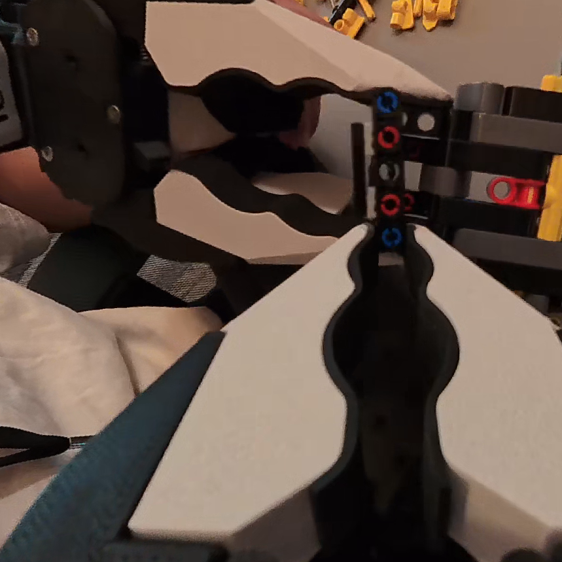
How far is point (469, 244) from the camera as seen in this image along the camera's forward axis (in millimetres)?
138

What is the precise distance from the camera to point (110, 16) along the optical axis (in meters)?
0.189

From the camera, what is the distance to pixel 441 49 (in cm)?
28.5

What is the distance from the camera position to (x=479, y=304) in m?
0.096

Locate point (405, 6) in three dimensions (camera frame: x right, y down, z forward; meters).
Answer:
(0.076, -0.161, 0.300)

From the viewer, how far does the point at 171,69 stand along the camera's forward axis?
17.9 centimetres

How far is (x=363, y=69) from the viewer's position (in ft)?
0.471

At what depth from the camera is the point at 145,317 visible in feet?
1.347

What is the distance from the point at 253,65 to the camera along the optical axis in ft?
0.527

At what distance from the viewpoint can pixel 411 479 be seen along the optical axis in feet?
0.766
